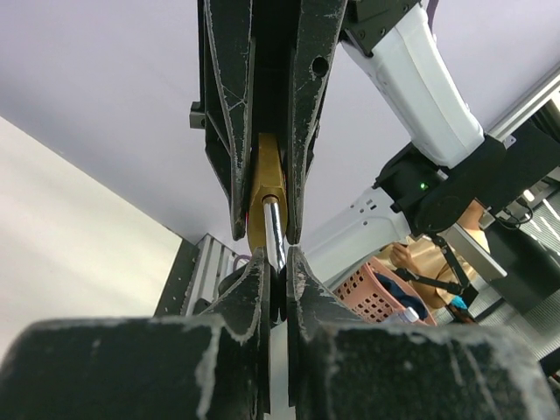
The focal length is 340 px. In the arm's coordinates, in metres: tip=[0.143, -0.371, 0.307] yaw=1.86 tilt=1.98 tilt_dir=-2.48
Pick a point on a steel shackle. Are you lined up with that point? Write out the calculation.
Steel shackle: pixel (273, 226)
Where the gripper would land if it went straight down: (280, 253)
Error right in the image ≈ -0.013 m
Error up in the image ≈ -0.012 m (measured in the arm's xy plane; from this camera angle, the point appears above the landing spot)
Image right, in the arm's axes = (cos(yaw), sin(yaw)) = (cos(1.86), sin(1.86)) = (-0.285, 0.958)
Image up, in the arm's axes = (-sin(yaw), cos(yaw)) = (-0.958, -0.285)
Move = error right * image right + error up * image up = -0.013 * (-0.285, 0.958) + (-0.012) * (-0.958, -0.285) = (0.015, -0.009) m
Goal = tip + move = (0.143, -0.371) + (0.015, -0.009) = (0.158, -0.380) m
Distance to move = sqrt(0.015^2 + (-0.009)^2) = 0.017 m
Lined up (within 0.02 m)? 0.017 < 0.02, so yes
